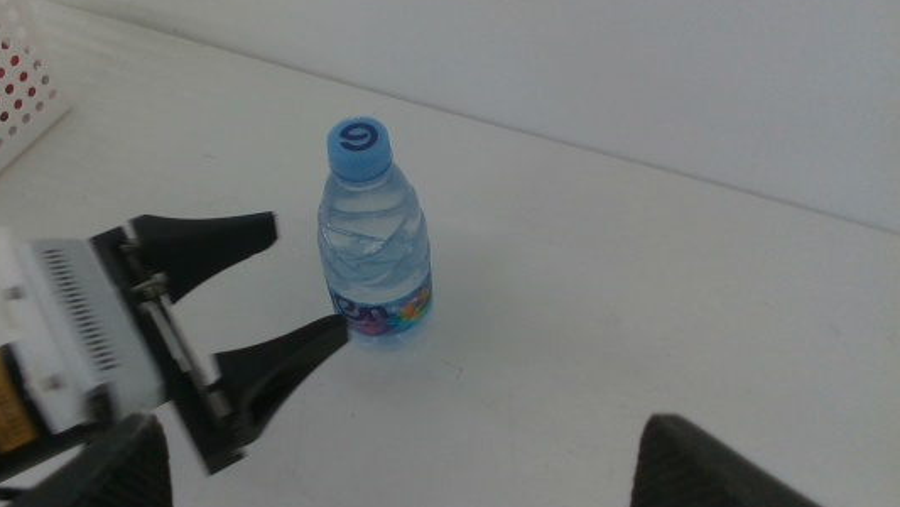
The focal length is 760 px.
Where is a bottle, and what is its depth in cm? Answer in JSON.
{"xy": [372, 225], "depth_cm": 40.6}
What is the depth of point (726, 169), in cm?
56.6
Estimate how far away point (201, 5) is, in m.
0.703
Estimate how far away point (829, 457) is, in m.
0.433
